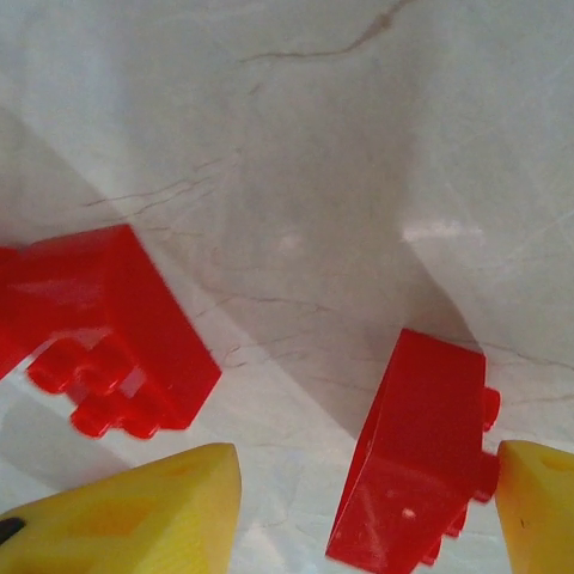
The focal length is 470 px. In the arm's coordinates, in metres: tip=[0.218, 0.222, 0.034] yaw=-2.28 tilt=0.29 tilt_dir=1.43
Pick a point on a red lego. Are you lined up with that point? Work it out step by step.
Red lego: pixel (80, 301)
Going straight down, the gripper lands at: (365, 465)
Offset right in the picture ≈ -0.063 m
Offset up in the picture ≈ 0.025 m
Picture right, in the arm's axes = (cos(yaw), sin(yaw)) = (cos(-2.28), sin(-2.28)) = (-0.651, -0.759)
Picture up, in the arm's axes = (-sin(yaw), cos(yaw)) = (0.759, -0.651)
Move = offset right · picture right + offset up · picture up = -0.063 · (-0.651, -0.759) + 0.025 · (0.759, -0.651) = (0.060, 0.032) m
Target = tip + move = (0.218, 0.222) + (0.060, 0.032) = (0.278, 0.254) m
Length of the move = √(0.060² + 0.032²) = 0.068 m
Lined up (within 0.02 m)? 0.068 ≥ 0.02, so no
